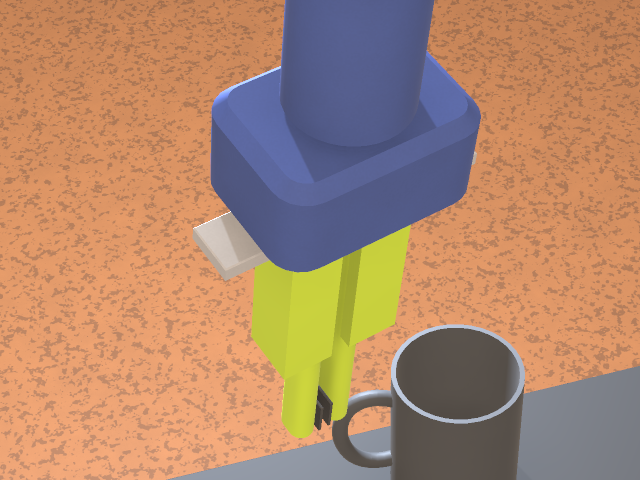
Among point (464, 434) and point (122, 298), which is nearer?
point (464, 434)

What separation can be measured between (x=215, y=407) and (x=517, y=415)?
0.963 meters

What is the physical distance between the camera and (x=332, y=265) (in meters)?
0.556

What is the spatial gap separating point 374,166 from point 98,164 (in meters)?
1.795

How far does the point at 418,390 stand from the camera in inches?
42.57

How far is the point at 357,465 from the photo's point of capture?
107.1cm

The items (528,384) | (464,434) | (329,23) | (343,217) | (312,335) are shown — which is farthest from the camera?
(528,384)

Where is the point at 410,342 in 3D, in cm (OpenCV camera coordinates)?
(5.5, 6.3, 104.4)

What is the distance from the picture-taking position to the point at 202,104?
235.7cm

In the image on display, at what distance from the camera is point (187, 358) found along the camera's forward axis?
6.589 feet

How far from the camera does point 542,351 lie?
2003 mm

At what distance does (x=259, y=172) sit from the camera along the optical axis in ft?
1.644

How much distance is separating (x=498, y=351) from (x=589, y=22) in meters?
1.502

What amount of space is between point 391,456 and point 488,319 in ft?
3.238

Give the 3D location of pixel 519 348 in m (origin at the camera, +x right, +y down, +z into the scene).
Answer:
(0.235, 0.128, 2.007)

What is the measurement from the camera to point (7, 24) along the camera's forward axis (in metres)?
2.506

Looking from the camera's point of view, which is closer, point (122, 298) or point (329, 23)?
point (329, 23)

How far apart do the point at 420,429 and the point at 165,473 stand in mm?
914

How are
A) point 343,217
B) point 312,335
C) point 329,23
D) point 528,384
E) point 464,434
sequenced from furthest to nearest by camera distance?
1. point 528,384
2. point 464,434
3. point 312,335
4. point 343,217
5. point 329,23

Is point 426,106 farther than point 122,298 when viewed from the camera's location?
No

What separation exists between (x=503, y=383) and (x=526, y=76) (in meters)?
1.371

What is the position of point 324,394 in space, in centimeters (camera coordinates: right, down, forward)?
(0.2, 5.8, 63.6)

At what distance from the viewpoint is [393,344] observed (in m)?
2.017
